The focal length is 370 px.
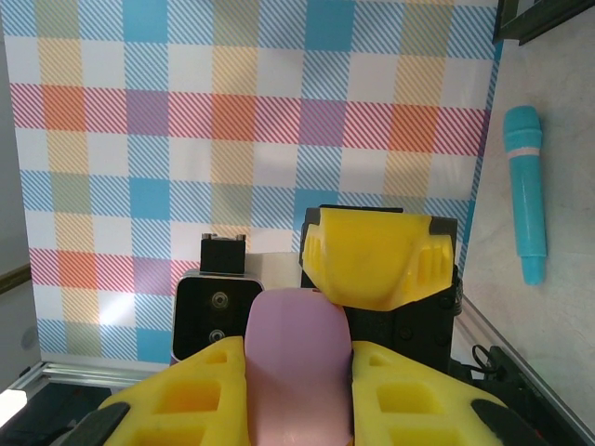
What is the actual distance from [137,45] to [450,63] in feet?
1.952

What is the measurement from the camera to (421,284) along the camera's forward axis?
102 millimetres

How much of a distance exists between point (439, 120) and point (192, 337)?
26.29 inches

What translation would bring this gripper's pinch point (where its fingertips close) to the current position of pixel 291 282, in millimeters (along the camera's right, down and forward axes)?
(-2, -4, 99)

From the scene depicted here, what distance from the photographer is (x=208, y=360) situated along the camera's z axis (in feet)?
0.261

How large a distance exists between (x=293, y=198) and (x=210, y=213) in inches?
6.96

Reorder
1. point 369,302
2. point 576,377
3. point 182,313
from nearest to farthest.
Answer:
point 369,302, point 182,313, point 576,377

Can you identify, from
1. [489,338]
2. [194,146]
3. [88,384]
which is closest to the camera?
[489,338]

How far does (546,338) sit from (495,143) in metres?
0.323

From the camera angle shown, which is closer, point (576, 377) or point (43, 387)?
point (576, 377)

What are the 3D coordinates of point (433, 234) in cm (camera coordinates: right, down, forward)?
(4.3, 0.3, 11.1)

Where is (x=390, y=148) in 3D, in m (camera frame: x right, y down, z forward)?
(0.191, -0.149, 0.712)

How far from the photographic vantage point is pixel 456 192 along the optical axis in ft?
2.370

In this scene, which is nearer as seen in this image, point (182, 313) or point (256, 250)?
point (182, 313)

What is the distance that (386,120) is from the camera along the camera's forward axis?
70.1cm

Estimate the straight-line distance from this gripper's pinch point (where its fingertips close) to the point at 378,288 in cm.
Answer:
2.8

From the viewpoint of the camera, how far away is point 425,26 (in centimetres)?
66.1

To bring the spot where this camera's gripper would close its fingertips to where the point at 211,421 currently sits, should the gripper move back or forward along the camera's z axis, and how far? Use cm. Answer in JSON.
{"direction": "back", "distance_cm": 3.3}

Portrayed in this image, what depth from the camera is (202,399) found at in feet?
0.233

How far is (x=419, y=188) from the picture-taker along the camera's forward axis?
0.725 m

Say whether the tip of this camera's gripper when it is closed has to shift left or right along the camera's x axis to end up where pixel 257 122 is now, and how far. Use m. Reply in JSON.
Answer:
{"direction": "left", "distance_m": 0.072}

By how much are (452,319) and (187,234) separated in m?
0.691

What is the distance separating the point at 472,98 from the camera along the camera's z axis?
683mm

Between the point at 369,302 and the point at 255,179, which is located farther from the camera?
the point at 255,179

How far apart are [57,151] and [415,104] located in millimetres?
733

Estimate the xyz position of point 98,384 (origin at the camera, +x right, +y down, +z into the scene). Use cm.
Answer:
(-45.7, 37.5, 84.9)

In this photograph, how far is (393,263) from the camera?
100 mm
